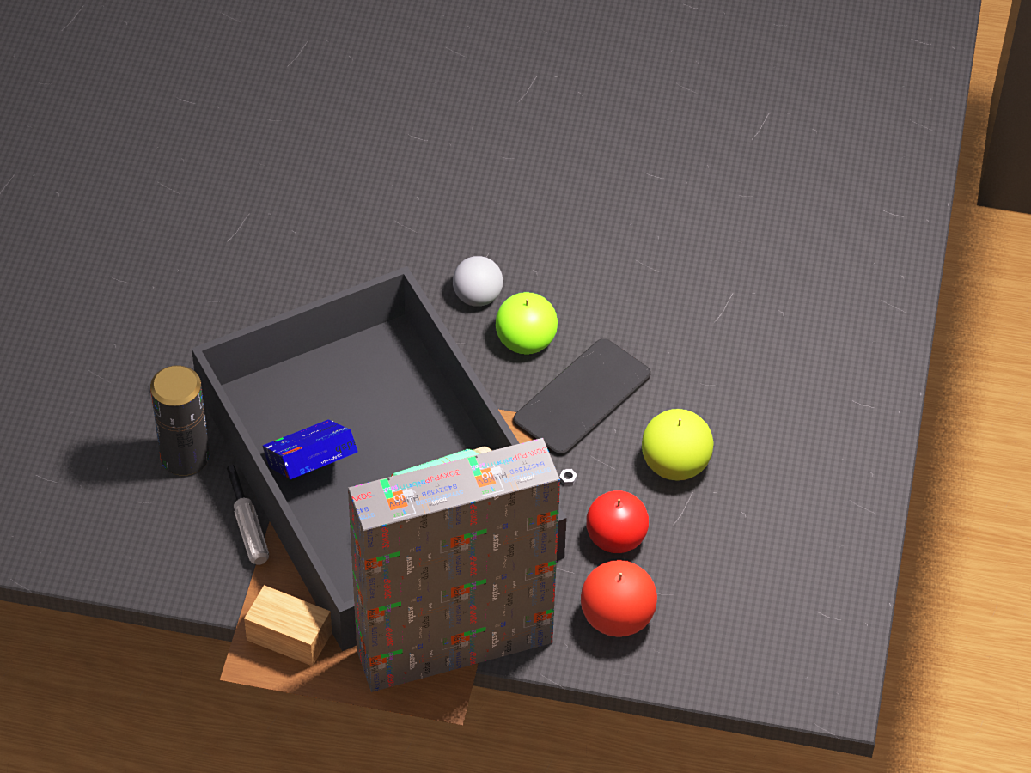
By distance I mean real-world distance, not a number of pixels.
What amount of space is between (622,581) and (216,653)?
897 mm

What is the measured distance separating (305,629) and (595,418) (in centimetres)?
42.7

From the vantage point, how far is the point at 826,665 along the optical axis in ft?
9.720

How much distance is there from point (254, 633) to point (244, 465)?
0.696ft

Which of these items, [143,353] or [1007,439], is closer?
[143,353]

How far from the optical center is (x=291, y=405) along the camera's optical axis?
3151mm

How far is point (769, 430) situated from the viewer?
314.5cm

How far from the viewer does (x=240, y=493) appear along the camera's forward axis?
3064mm

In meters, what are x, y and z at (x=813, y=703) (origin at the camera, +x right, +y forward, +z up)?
(0.305, 2.934, -0.325)

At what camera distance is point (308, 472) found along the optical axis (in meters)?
3.097

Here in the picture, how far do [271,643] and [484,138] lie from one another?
0.748 meters

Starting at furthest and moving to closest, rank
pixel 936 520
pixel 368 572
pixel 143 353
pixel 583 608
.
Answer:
pixel 936 520
pixel 143 353
pixel 583 608
pixel 368 572

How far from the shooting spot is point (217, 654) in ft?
12.035

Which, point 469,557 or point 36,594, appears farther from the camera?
point 36,594

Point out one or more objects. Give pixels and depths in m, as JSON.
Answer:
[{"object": "ball", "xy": [478, 281], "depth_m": 3.202}, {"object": "can", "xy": [179, 420], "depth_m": 3.013}]

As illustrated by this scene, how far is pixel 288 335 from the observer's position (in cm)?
315.8

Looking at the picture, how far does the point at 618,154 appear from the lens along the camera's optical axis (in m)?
3.388

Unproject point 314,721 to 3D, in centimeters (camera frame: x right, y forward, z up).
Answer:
(-25.3, 361.0, -42.3)
